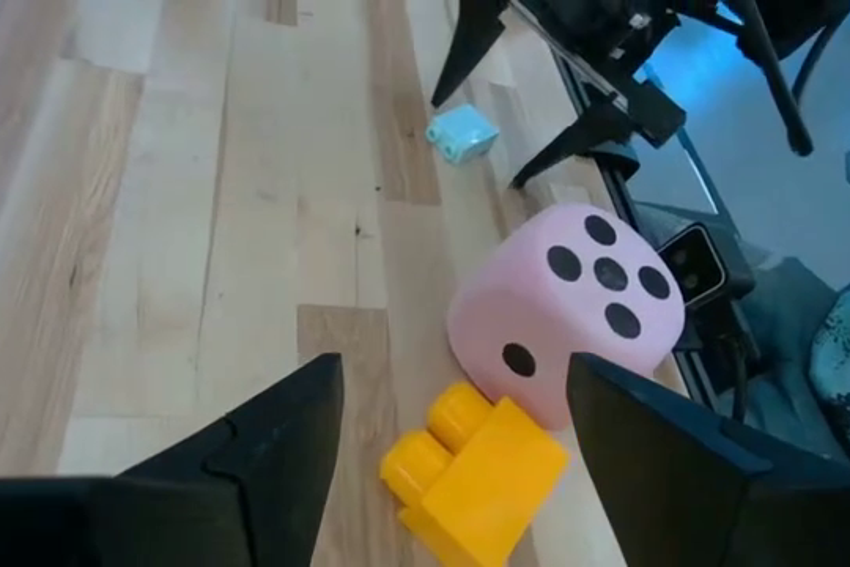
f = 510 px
- If someone wrongly assumed the light-blue brick @ <460, 134> and the pink die @ <569, 309> were equally far from the camera, would they overestimate or underestimate how big the pink die @ <569, 309> is compared with the light-blue brick @ <460, 134>?
1. overestimate
2. underestimate
- 1
- Which of the yellow brick @ <473, 470> or the pink die @ <569, 309> would a wiper moving downward from the image's top border reach sooner?
1. the yellow brick
2. the pink die
- 2
- Trimming the image from the top edge downward, which of the yellow brick @ <473, 470> or the pink die @ <569, 309> stays visible longer?
1. the pink die
2. the yellow brick
- 2
